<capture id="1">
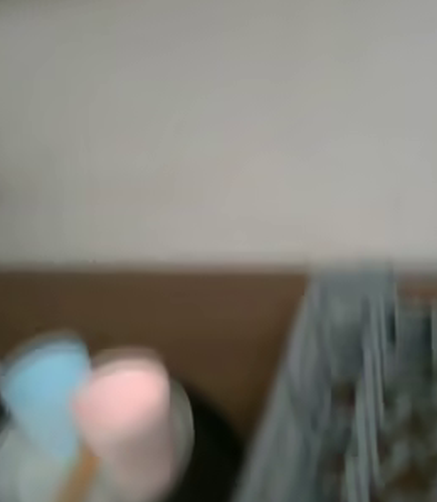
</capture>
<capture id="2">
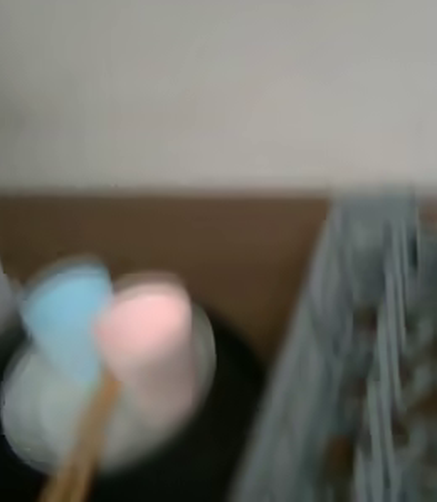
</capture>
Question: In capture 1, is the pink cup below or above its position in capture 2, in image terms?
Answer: Below

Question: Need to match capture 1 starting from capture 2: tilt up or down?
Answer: Up

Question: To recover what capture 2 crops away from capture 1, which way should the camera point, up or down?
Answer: Up

